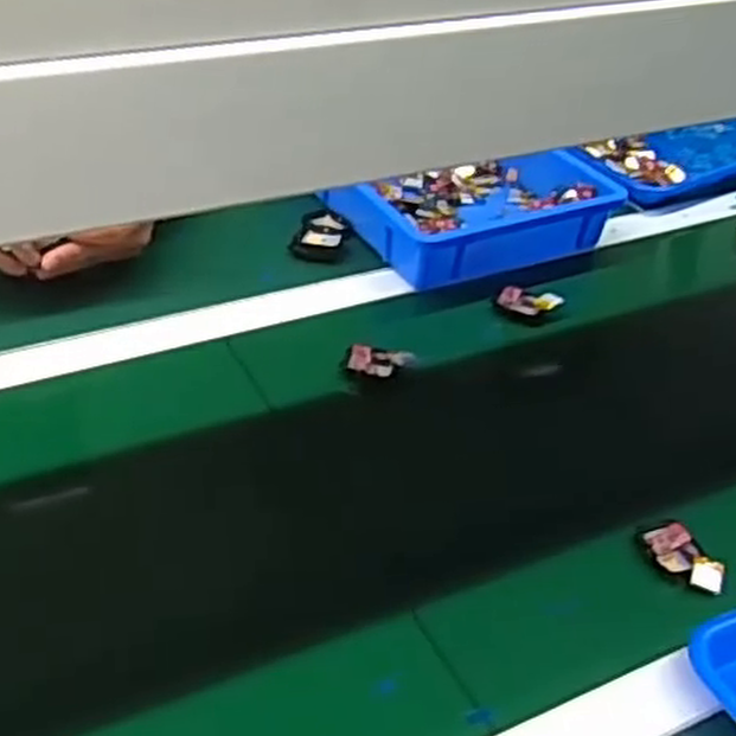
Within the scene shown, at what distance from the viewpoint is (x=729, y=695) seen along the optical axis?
53.6 centimetres

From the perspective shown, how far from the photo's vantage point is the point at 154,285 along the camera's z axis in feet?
2.72

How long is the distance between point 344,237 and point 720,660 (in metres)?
0.52

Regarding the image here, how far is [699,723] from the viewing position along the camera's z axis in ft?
1.74

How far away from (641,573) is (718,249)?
473mm

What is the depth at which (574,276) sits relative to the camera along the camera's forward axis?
933 millimetres

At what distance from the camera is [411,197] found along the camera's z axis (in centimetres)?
96.8

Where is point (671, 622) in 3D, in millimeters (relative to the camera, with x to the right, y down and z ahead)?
(193, 163, 613)

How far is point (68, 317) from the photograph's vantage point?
797 mm

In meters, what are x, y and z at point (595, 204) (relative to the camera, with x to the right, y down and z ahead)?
(0.216, -0.156, 0.917)

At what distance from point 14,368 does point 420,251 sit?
14.12 inches

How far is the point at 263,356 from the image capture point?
78.1 cm

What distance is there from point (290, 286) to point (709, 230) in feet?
1.48

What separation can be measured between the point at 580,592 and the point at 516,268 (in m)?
0.37

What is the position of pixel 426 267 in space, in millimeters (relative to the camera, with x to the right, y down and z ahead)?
(51, -91, 858)

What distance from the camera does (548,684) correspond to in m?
0.58

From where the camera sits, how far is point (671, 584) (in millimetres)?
632
